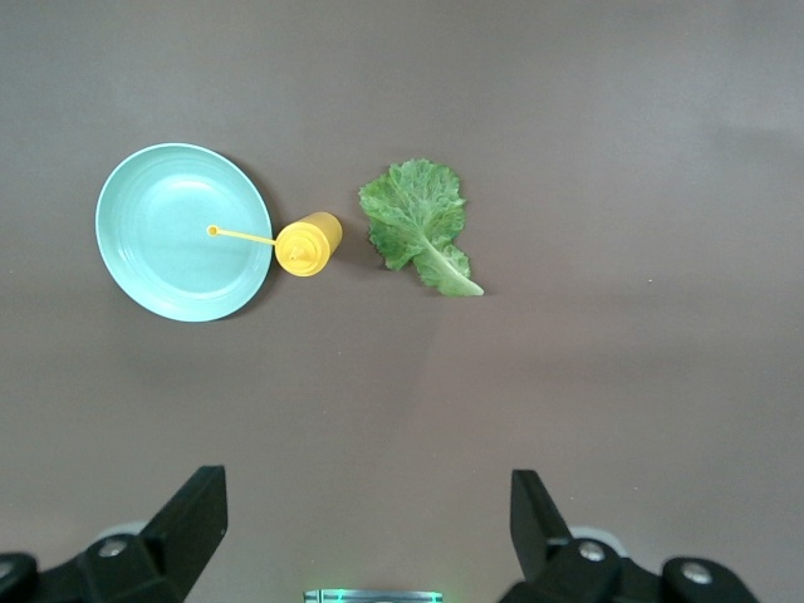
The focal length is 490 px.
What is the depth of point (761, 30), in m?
0.507
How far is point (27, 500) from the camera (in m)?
0.654
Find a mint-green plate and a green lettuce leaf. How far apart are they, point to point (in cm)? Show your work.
Mint-green plate: at (173, 189), depth ≈ 54.7 cm
Green lettuce leaf: at (411, 204), depth ≈ 53.6 cm
Gap across the image ≈ 26.9 cm
Depth gap = 54.7 - 53.6 = 1.1 cm
Distance = √(gap across the image² + depth gap²) = √(26.9² + 1.1²) = 26.9 cm
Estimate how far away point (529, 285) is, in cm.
57.5
